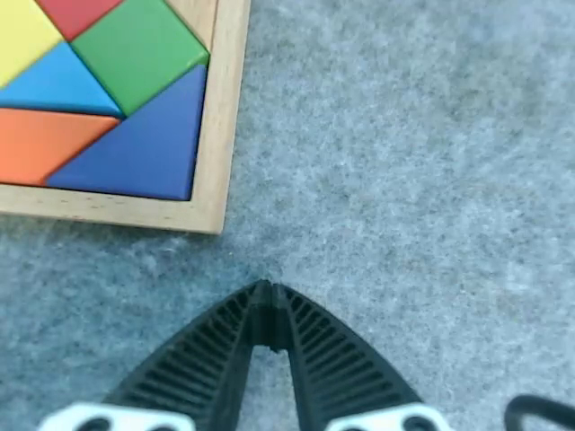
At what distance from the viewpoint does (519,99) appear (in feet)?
0.46

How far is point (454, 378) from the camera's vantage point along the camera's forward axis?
129mm

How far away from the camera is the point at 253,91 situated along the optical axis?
0.479ft

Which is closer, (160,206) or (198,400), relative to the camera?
(198,400)

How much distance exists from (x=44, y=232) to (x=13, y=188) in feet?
0.06

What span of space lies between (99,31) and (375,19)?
97 millimetres

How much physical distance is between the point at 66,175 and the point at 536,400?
167mm

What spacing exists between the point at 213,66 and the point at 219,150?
0.096 feet

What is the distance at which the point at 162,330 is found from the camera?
135 millimetres

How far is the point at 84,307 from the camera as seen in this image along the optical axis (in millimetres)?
137

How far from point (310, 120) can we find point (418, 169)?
41 millimetres

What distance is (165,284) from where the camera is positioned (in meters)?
0.14

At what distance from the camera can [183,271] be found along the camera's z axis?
0.14 metres

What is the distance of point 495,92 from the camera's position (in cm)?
14.2

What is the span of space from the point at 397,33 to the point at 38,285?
0.15 meters

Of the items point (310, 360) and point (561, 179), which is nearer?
point (310, 360)

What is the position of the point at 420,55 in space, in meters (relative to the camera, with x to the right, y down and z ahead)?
(0.044, -0.057, 0.145)

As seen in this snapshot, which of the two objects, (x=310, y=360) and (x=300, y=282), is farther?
(x=300, y=282)

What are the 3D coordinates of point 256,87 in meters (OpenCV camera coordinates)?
(-0.015, -0.046, 0.146)

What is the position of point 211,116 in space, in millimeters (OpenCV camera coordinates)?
(-29, -33, 136)

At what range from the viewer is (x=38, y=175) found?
134mm
